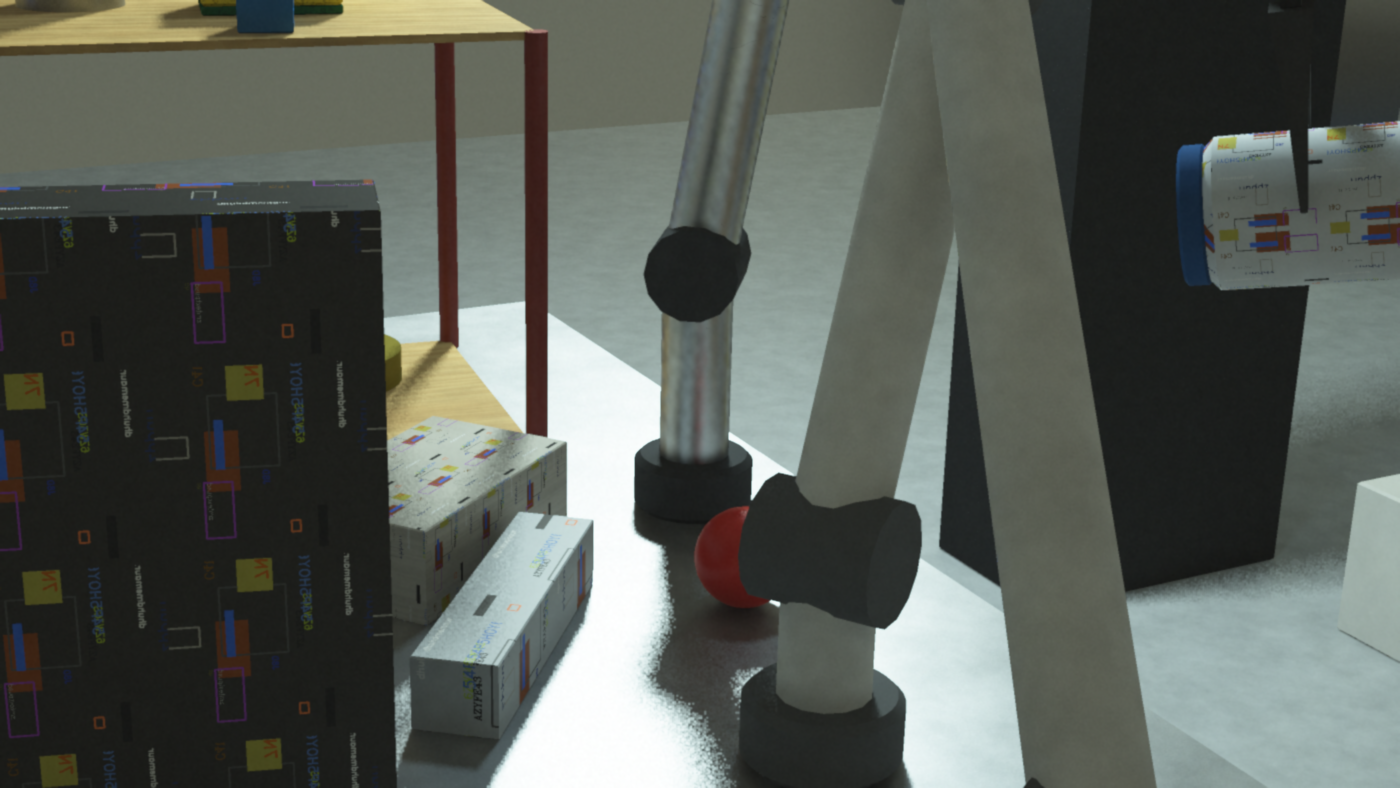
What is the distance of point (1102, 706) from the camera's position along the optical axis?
0.710 metres

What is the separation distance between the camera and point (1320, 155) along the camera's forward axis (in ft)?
3.630

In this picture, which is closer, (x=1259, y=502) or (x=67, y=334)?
(x=67, y=334)

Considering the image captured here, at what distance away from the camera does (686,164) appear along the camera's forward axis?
117.6 cm

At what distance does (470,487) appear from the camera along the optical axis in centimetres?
112.4

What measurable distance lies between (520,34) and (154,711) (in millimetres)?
554

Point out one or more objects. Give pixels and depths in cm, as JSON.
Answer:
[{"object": "box", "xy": [502, 627], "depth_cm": 99.0}]

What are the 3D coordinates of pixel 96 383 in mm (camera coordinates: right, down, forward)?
(-238, -4, 780)

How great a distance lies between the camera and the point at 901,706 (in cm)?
93.7

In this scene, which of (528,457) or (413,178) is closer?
(528,457)

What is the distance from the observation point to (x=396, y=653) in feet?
3.442

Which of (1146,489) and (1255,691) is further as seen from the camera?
(1146,489)

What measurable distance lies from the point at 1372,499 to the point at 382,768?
229.2 cm

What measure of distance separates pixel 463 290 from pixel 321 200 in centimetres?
381.1

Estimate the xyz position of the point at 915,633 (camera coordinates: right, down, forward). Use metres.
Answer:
(0.119, 0.132, 1.088)

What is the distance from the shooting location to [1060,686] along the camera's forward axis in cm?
71.6

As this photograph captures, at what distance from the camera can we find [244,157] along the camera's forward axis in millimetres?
5870

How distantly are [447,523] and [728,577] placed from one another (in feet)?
0.515
